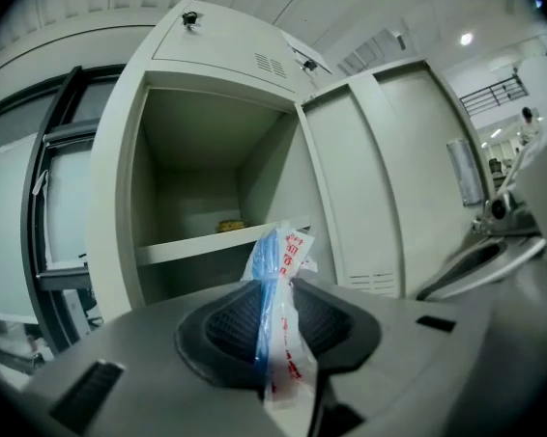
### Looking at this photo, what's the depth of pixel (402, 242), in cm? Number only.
15.9

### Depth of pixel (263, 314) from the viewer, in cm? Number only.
11.1

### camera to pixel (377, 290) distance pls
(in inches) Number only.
7.5

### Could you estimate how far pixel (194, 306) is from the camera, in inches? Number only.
2.6

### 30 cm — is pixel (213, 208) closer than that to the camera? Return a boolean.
False

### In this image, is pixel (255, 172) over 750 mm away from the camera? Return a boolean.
False

